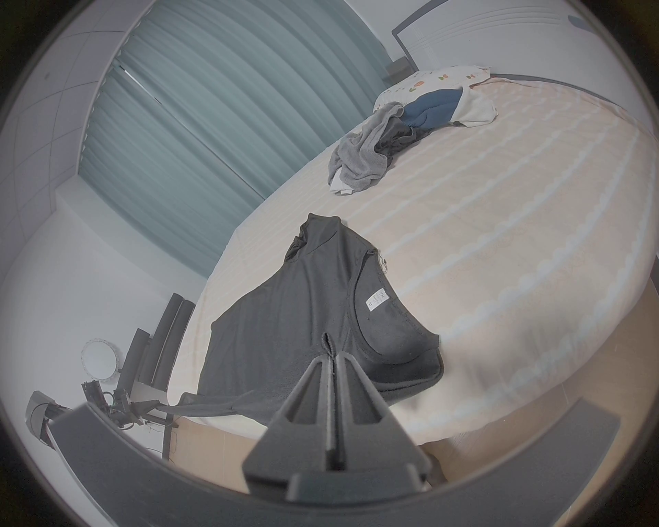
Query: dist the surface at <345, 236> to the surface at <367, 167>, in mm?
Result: 197 mm
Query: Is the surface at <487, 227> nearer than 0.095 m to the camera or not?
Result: no
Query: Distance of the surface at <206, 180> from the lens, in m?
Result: 1.474 m
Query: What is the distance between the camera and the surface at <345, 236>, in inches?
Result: 14.1 in
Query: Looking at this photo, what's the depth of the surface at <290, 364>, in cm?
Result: 26.0 cm
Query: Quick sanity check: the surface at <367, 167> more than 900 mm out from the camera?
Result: no
